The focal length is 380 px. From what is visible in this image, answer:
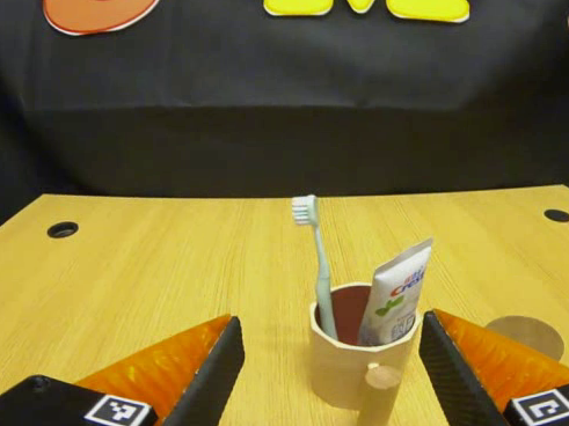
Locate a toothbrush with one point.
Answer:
[319,265]

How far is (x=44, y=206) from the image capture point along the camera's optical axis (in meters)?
0.558

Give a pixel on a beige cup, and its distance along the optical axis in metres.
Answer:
[343, 368], 0.211 metres

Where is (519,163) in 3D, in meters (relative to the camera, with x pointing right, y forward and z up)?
(0.425, 0.569, 0.091)

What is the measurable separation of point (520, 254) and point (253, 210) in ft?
1.276

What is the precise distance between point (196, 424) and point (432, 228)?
45.5cm

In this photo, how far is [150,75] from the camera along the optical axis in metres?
0.515

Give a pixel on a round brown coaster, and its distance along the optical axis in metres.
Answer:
[529,335], 0.272 metres

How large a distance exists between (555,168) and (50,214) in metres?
0.915

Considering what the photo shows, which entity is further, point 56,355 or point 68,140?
point 68,140

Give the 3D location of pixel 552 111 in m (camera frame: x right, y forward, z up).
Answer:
(0.480, 0.517, 0.196)

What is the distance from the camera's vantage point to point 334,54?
0.500 meters

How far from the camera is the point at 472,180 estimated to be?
1.932 ft

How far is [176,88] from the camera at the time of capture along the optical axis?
1.719 ft

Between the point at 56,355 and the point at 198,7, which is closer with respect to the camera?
the point at 56,355

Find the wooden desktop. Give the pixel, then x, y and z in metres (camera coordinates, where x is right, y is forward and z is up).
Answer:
(119,286), at (-0.183, 0.378, -0.096)

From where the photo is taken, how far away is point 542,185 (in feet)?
1.952

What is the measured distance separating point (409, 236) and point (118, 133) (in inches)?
19.00

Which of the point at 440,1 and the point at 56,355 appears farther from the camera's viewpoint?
the point at 440,1

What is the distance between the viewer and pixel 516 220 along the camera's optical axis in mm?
483

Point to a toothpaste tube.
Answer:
(398, 293)

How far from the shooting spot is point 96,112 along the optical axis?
53.6cm
